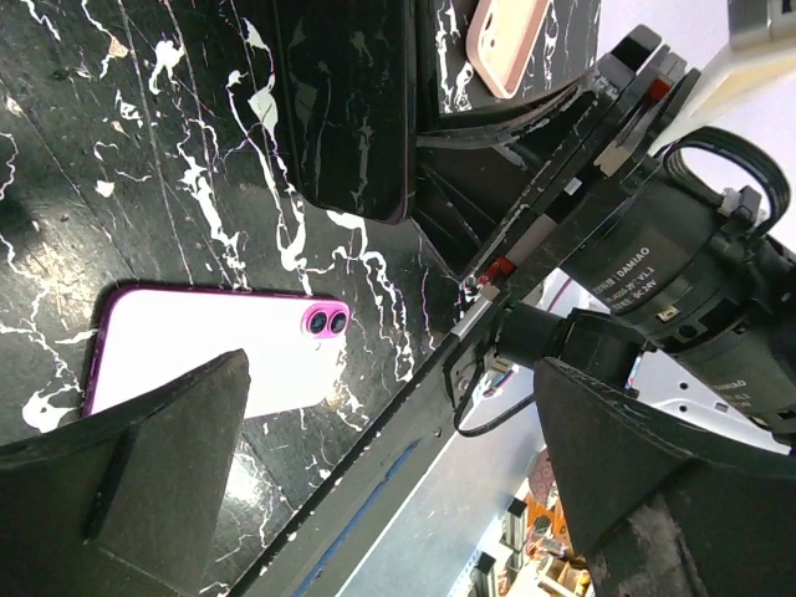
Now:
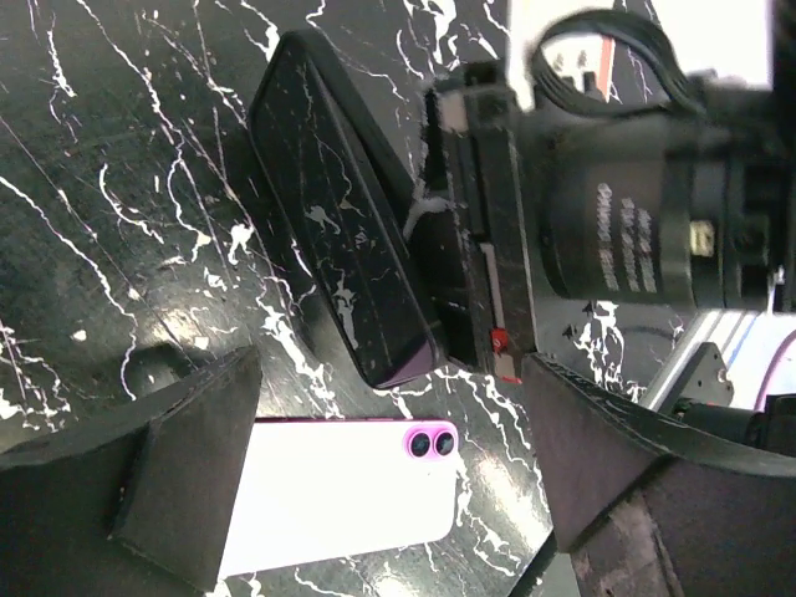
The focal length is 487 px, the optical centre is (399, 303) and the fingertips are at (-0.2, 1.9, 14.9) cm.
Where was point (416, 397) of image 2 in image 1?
[318, 275]
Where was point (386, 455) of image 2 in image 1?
[285, 330]
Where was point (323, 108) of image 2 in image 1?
out of view
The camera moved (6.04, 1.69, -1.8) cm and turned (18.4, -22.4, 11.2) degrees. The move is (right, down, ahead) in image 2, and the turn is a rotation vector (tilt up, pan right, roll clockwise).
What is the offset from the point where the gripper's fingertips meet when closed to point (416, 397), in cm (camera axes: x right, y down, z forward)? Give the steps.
Same point in image 1: (318, 275)
Lens distortion: small
Corrected for the turn = (318, 275) rotated by (-18.4, 22.4, -11.2) degrees = (524, 434)
Shift in x = 524 - 416 = 108 px
Pixels from centre = 524 - 399 = 125 px
Depth = (focal length × move right - pixels from centre × move ahead) / shift = (487 × 6.04 - 125 × (-1.8)) / 108 = (2941.48 - (-225)) / 108 = 3166.48 / 108 = 29.3 cm
Right of the camera = (x - centre x) × depth / focal length = (416 - 399) × 29.3 / 487 = 1.0 cm
Down from the camera = (y - centre y) × depth / focal length = (397 - 303) × 29.3 / 487 = 5.7 cm
Offset = (right, down, depth) - fingertips = (1.0, 5.7, 29.3) - (-0.2, 1.9, 14.9) = (1.2, 3.8, 14.4) cm
Between the fingers? no
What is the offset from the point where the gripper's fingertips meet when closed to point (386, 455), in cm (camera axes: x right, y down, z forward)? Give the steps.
Same point in image 1: (285, 330)
Lens distortion: small
Corrected for the turn = (285, 330) rotated by (-18.4, 22.4, -11.2) degrees = (502, 500)
Shift in x = 502 - 386 = 116 px
Pixels from centre = 502 - 399 = 103 px
Depth = (focal length × move right - pixels from centre × move ahead) / shift = (487 × 6.04 - 103 × (-1.8)) / 116 = (2941.48 - (-185.4)) / 116 = 3126.88 / 116 = 27.0 cm
Right of the camera = (x - centre x) × depth / focal length = (386 - 399) × 27.0 / 487 = -0.7 cm
Down from the camera = (y - centre y) × depth / focal length = (455 - 303) × 27.0 / 487 = 8.4 cm
Offset = (right, down, depth) - fingertips = (-0.7, 8.4, 27.0) - (-0.2, 1.9, 14.9) = (-0.5, 6.5, 12.1) cm
Between the fingers? no
